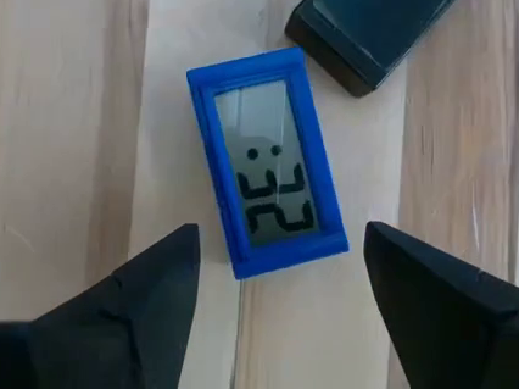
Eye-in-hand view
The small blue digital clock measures 33 mm across.
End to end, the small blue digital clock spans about 60 mm.
